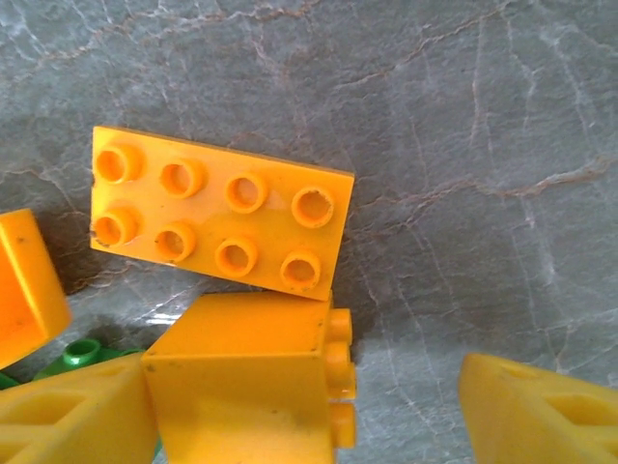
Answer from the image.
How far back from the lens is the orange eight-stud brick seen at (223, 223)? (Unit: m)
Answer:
0.091 m
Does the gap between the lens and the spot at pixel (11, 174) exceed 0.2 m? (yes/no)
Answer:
No
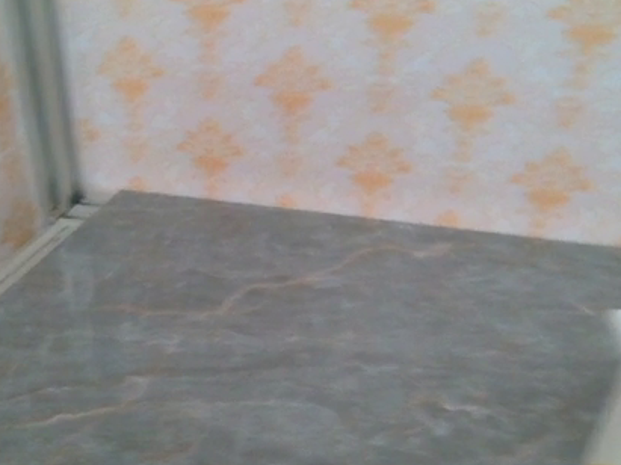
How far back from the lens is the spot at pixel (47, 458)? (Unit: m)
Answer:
0.254 m
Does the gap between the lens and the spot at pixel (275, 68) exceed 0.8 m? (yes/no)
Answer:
No
